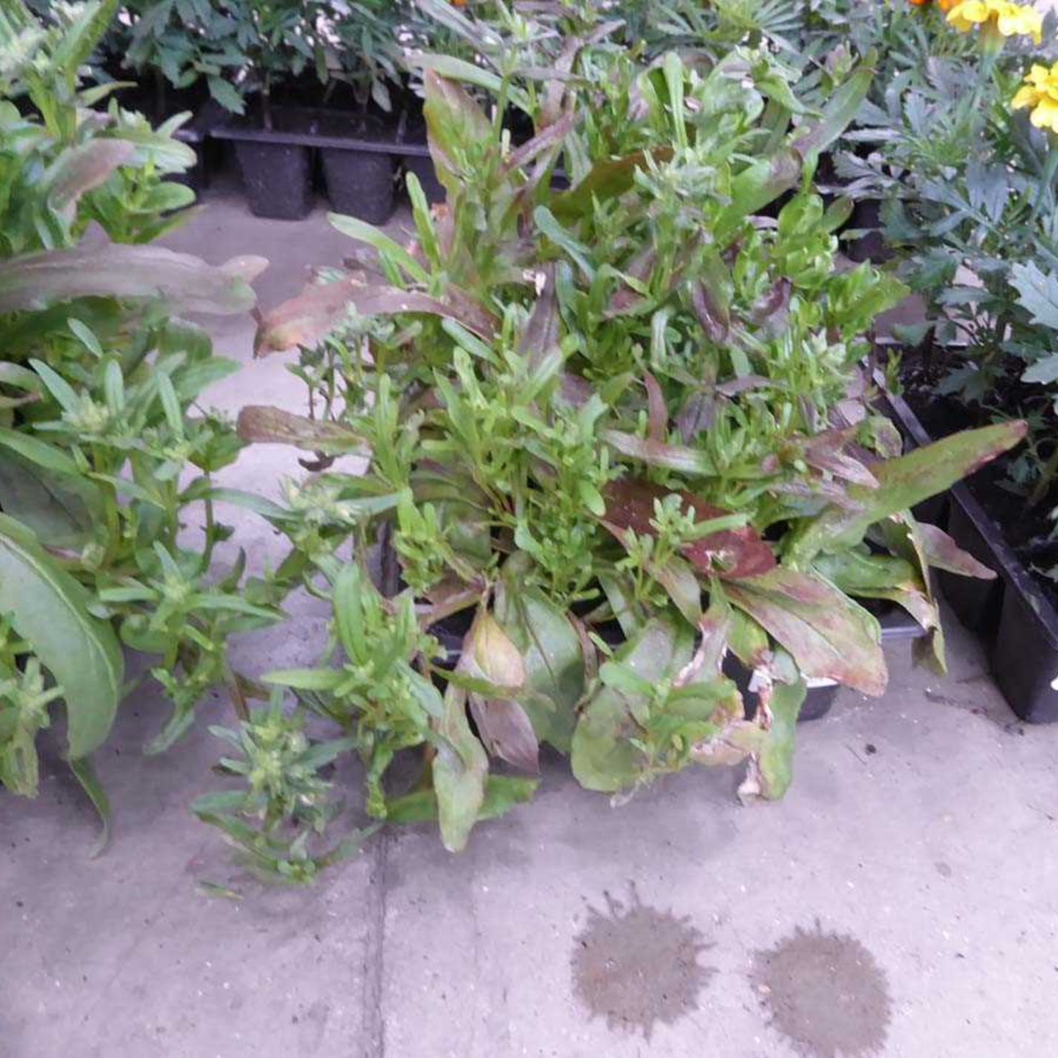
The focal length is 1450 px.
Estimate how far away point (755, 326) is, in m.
0.540
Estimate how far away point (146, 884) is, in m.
0.544
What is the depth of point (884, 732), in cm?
65.2
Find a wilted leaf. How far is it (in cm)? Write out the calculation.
Position in the image: (361, 302)
Edges: (261, 322), (493, 317)
Apparent size = sqrt((493 - 261)**2 + (322 - 317)**2) = 232 px
Real size ~ 8.1 cm
Depth = focal length * real size / apparent size = 1450 * 8.1 / 232 = 50.6 cm
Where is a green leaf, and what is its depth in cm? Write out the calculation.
Position in the image: (905, 486)
Edges: (792, 550), (1023, 423)
Apparent size = sqrt((1023 - 792)**2 + (550 - 423)**2) = 264 px
Real size ~ 10.1 cm
Depth = focal length * real size / apparent size = 1450 * 10.1 / 264 = 55.5 cm
